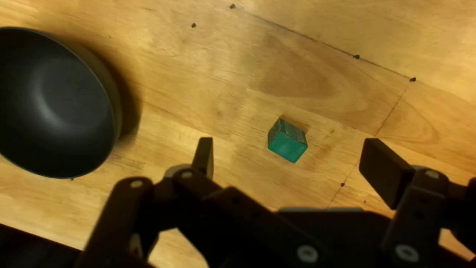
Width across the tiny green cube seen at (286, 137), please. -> approx. 48 mm
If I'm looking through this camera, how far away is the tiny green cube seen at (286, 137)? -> approx. 297 mm
